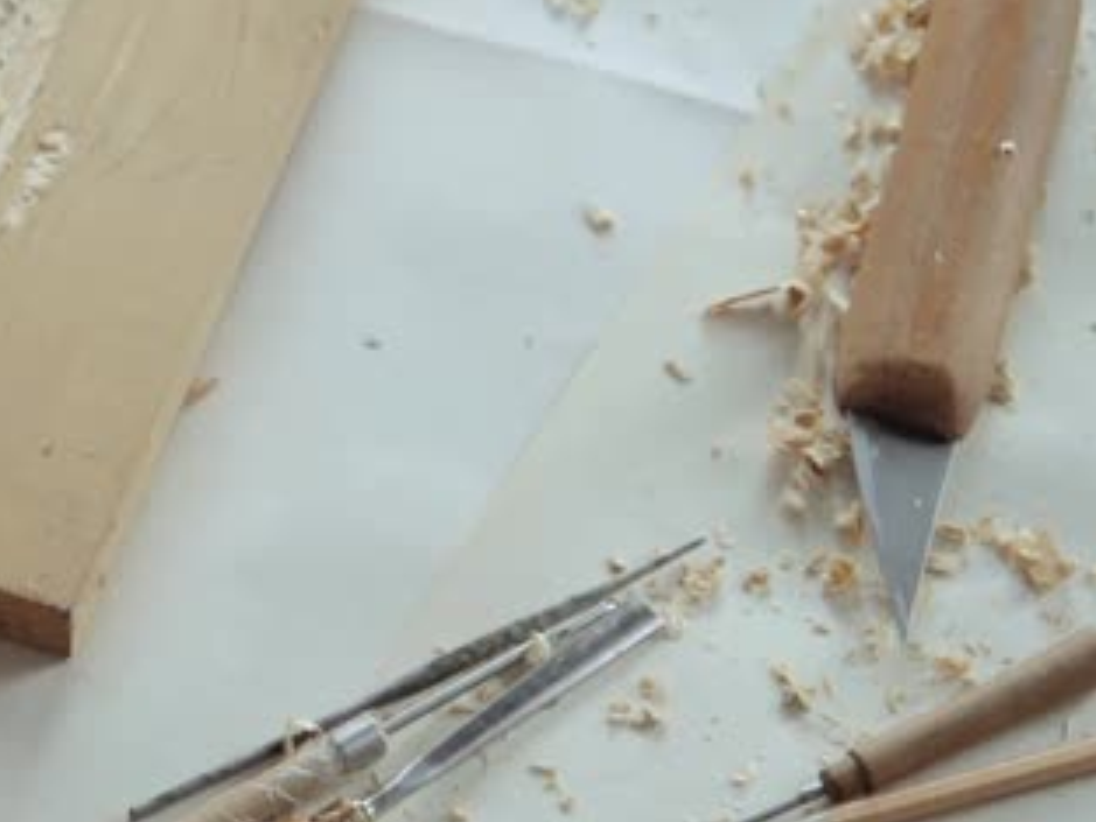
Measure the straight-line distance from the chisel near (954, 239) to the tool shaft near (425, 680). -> Between the chisel near (954, 239) and the tool shaft near (425, 680), the distance is 187mm.
